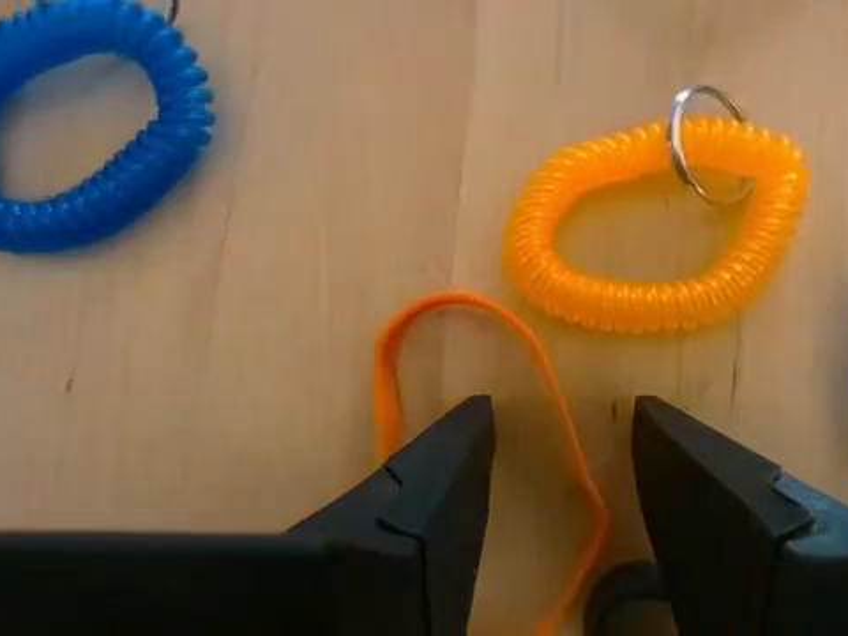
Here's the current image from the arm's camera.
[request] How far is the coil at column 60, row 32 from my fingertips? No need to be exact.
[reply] approximately 13 cm
